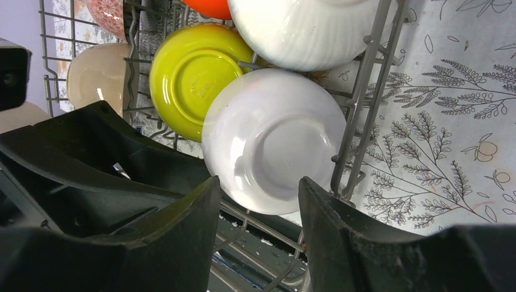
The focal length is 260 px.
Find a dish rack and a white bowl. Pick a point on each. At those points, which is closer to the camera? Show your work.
Dish rack: at (176, 18), depth ~ 33.2 cm
White bowl: at (274, 121), depth ~ 15.4 cm
Compare the depths: 15.4 < 33.2
Closer: white bowl
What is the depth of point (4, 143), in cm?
13.6
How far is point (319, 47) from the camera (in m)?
0.14
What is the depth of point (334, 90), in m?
0.23
